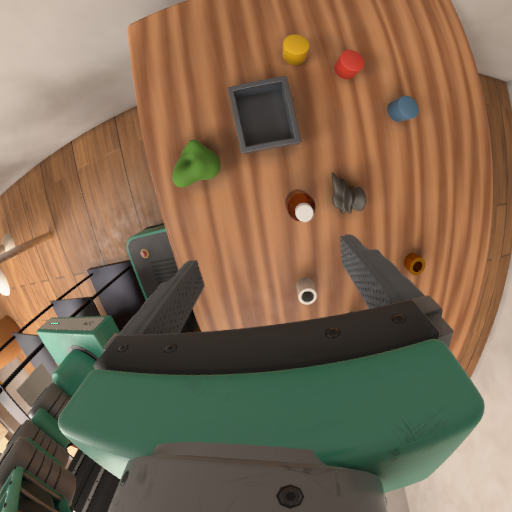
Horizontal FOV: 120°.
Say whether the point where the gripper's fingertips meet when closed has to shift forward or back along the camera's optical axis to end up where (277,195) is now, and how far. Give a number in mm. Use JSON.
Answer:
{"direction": "forward", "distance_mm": 259}

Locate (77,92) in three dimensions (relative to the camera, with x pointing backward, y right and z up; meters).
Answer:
(-0.640, -0.721, 0.661)

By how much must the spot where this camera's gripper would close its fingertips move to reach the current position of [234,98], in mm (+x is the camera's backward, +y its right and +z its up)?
(-155, -45, 262)

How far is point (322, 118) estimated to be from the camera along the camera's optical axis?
1.261 ft

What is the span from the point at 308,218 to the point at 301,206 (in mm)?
21

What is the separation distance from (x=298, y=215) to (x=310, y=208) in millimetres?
20

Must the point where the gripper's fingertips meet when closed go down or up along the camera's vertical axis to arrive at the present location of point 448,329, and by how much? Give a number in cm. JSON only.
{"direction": "down", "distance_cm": 2.0}

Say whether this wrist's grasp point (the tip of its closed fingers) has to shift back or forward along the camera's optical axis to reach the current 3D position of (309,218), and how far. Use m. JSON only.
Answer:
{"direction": "forward", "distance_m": 0.160}

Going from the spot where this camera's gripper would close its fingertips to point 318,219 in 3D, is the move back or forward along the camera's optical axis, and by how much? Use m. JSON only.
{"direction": "forward", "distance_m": 0.269}

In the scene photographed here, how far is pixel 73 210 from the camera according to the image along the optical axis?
1.312 m

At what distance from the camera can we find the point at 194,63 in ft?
1.170

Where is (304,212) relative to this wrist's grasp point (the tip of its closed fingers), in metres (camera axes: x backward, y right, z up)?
(-0.158, 0.060, 0.067)

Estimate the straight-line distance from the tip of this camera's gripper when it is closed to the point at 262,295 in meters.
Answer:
0.348

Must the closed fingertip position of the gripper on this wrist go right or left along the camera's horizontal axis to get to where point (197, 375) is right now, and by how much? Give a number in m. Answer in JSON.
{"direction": "left", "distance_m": 0.026}

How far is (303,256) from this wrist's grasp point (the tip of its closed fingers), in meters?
0.311

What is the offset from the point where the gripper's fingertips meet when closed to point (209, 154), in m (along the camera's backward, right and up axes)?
(-0.197, -0.089, 0.176)

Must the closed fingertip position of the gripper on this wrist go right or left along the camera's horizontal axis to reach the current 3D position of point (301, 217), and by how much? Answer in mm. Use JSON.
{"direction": "right", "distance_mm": 56}

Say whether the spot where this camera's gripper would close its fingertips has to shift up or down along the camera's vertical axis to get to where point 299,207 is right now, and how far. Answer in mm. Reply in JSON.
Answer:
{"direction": "up", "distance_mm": 74}

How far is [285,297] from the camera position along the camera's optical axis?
0.522 meters
